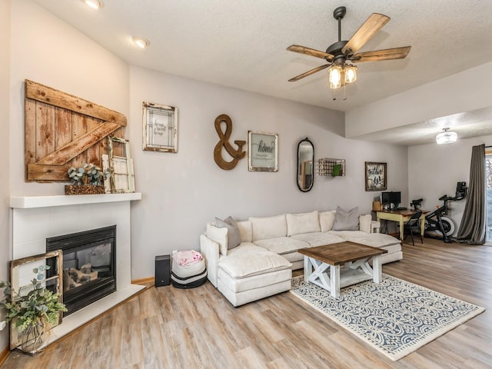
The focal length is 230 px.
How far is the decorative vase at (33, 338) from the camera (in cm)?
192.1
